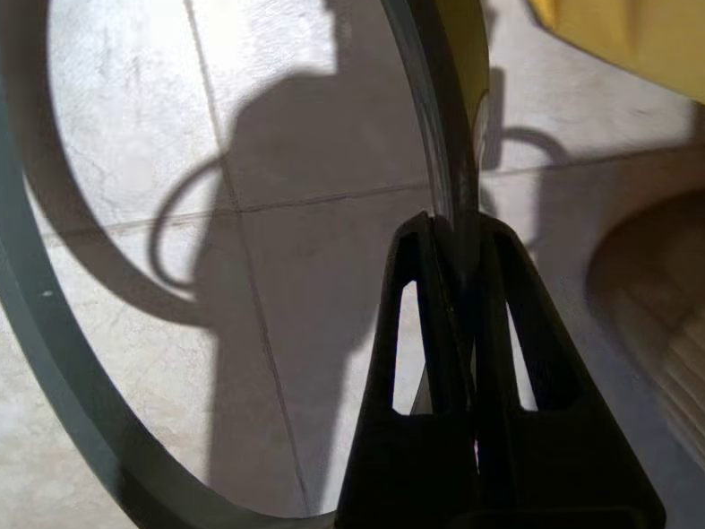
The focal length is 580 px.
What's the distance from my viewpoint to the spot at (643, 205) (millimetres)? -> Around 340mm.
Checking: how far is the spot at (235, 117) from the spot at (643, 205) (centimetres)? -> Somewhere around 24.5cm.
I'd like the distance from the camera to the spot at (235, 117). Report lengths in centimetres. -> Roughly 30.3cm from the viewpoint.
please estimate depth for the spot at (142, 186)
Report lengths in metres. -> The camera is 0.318m from the spot at (142, 186).
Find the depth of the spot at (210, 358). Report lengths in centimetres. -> 37.0cm.
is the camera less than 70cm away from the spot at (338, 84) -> yes
